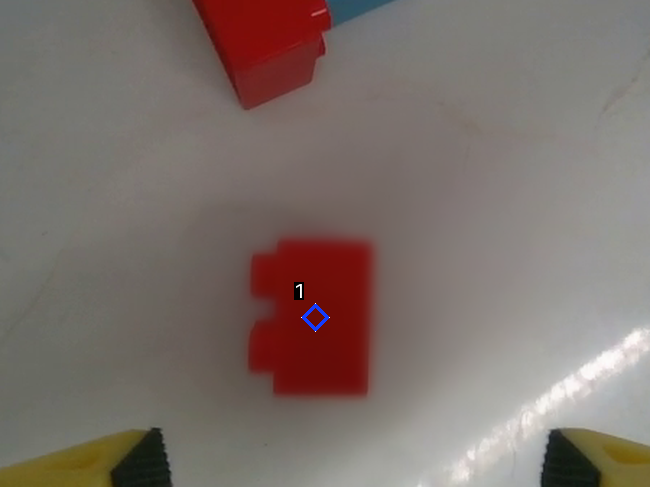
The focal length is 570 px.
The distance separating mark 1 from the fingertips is 1 inch.
